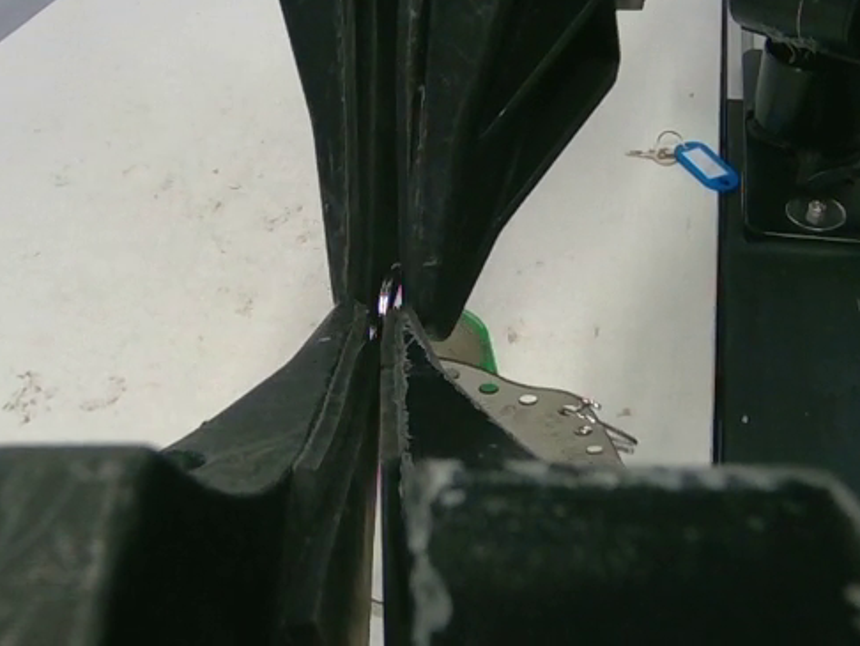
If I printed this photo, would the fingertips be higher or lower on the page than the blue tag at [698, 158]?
Lower
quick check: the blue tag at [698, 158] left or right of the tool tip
Right
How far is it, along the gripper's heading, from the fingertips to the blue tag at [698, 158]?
258 millimetres
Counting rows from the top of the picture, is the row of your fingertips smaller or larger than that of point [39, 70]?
Larger
